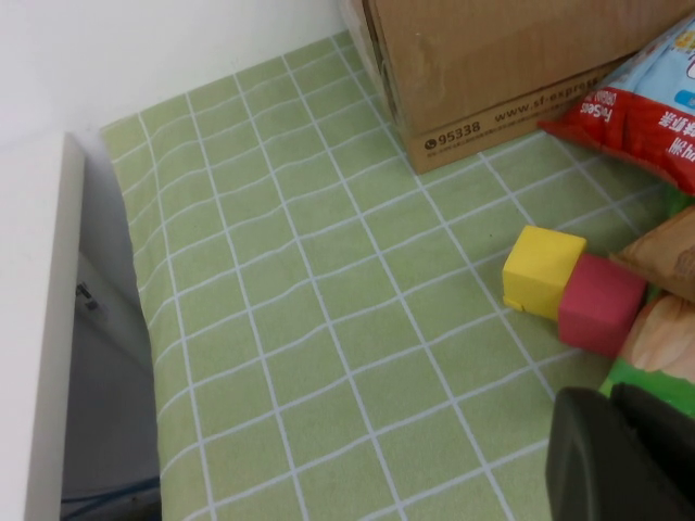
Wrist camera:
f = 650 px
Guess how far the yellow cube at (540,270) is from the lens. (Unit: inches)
14.2 in
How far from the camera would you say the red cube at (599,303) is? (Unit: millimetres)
339 mm
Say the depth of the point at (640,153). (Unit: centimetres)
35.8 cm
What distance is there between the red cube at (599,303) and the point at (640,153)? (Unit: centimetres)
8.7 cm
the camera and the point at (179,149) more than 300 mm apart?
yes
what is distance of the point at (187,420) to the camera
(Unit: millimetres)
410 mm
